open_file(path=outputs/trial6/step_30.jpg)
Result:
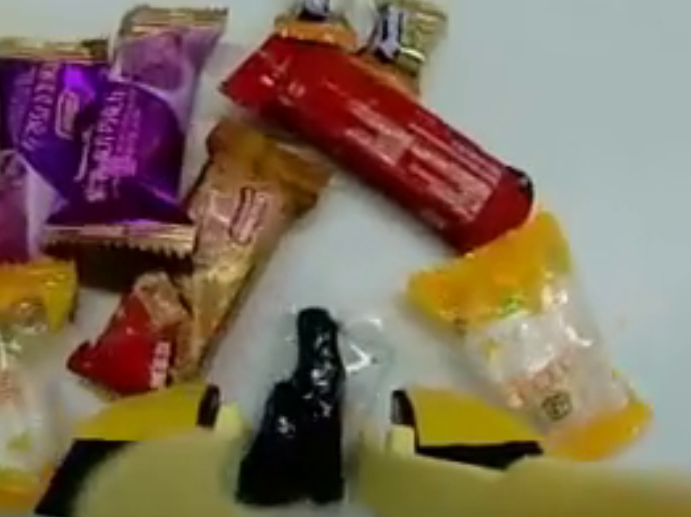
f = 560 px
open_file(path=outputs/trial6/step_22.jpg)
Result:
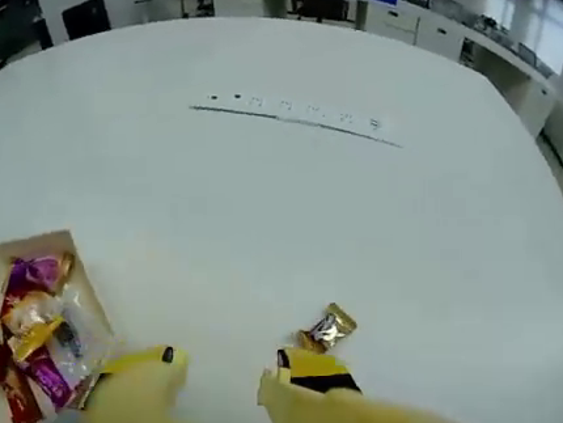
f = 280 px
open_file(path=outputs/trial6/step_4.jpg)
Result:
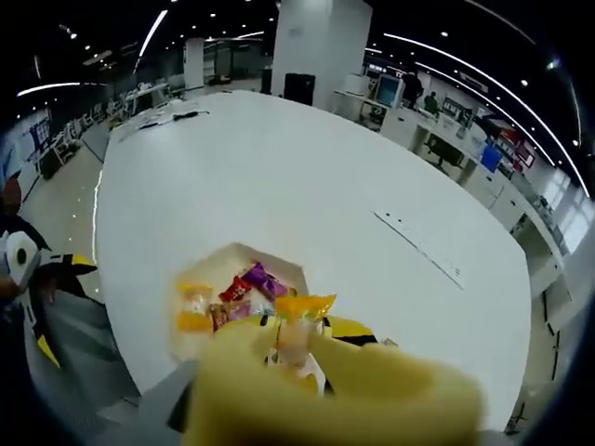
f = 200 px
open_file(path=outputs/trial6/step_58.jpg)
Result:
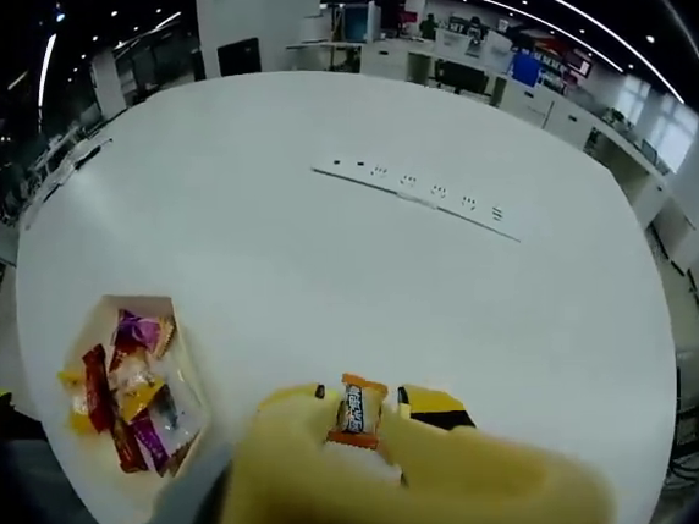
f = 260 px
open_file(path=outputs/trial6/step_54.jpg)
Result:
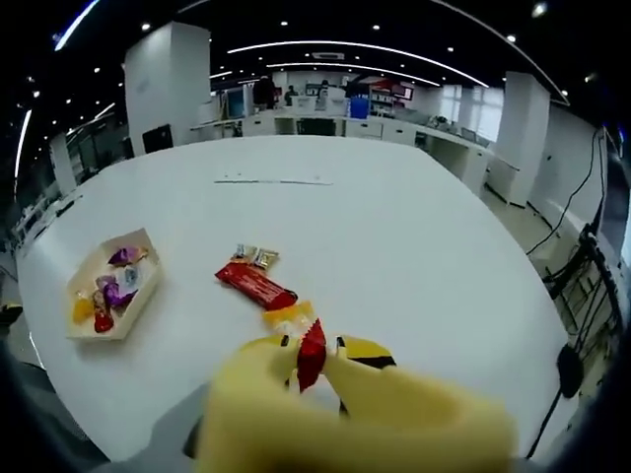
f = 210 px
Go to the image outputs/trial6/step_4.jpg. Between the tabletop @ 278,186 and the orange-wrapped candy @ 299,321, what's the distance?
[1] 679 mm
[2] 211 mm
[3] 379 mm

[3] 379 mm

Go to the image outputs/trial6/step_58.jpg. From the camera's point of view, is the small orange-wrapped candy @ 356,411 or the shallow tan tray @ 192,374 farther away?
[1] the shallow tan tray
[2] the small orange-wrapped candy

[1] the shallow tan tray

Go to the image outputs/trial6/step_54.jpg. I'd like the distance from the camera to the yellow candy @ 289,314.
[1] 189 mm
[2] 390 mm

[1] 189 mm

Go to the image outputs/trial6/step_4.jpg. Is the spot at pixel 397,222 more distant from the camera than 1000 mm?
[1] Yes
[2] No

[2] No

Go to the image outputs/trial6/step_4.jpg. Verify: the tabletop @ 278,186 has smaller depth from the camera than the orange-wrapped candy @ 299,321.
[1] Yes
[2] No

[2] No

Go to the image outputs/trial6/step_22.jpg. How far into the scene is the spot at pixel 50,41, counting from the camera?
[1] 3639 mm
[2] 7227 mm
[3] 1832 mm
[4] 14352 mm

[3] 1832 mm

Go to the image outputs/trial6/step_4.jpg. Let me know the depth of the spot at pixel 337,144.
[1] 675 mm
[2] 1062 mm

[1] 675 mm

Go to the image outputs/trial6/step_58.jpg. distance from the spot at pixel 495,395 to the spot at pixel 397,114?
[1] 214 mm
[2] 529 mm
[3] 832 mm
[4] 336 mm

[2] 529 mm

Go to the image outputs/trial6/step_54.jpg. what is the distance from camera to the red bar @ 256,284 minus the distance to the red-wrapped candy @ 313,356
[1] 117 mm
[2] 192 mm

[1] 117 mm

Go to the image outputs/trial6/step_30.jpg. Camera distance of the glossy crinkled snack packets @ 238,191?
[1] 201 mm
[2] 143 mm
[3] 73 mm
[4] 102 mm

[2] 143 mm

